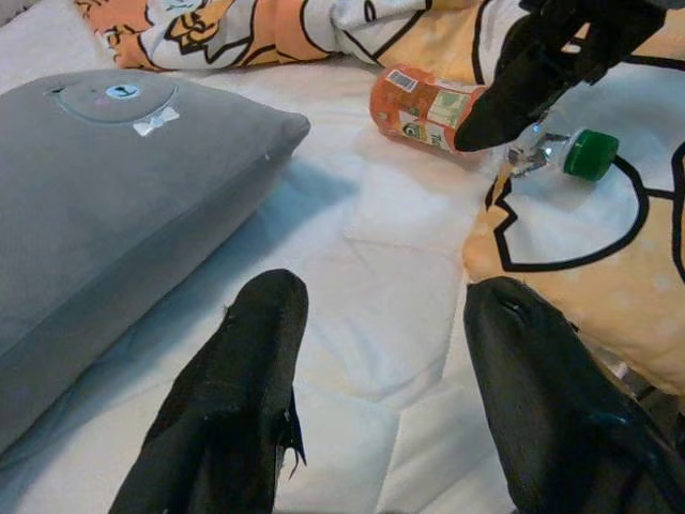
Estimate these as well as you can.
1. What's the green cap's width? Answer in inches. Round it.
1 inch
